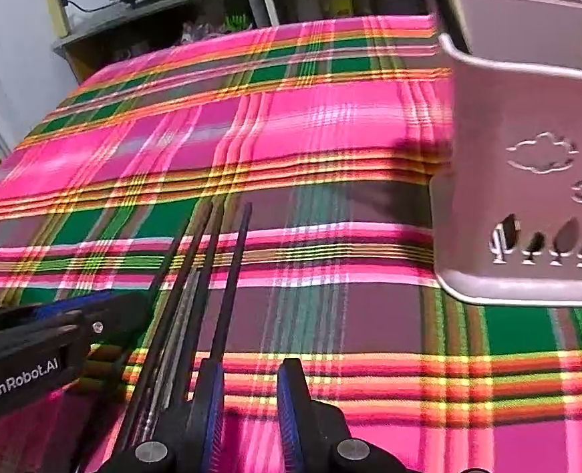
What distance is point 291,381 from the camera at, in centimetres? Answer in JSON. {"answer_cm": 10.8}
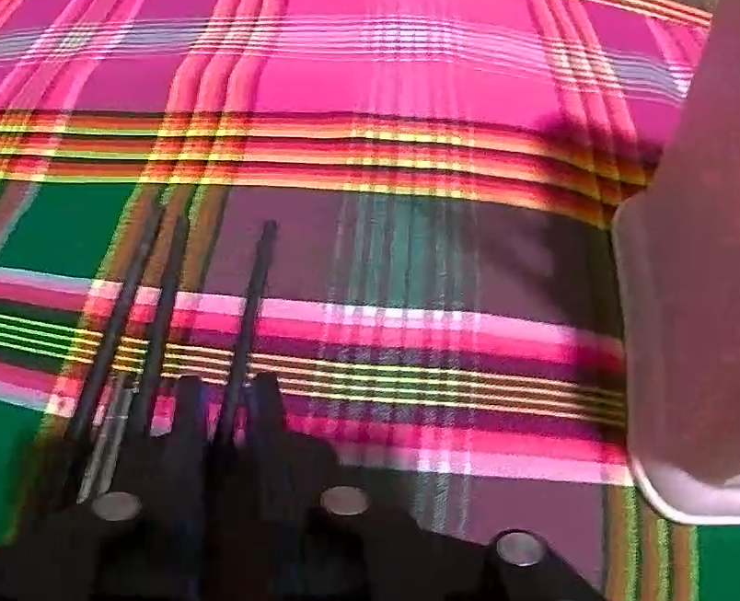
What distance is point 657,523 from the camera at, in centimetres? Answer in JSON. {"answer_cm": 11.8}
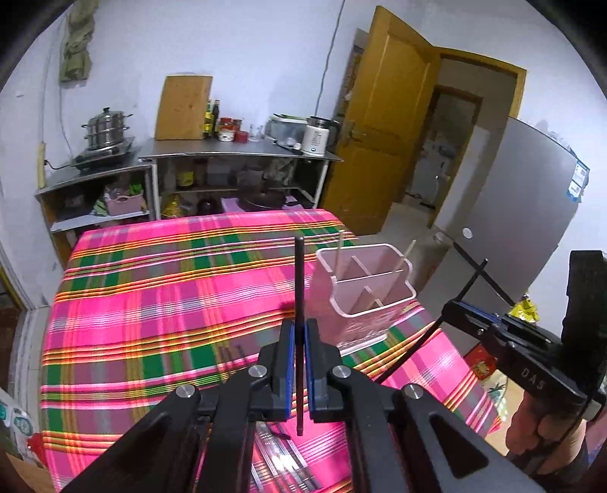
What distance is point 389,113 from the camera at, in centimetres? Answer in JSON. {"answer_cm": 136.0}
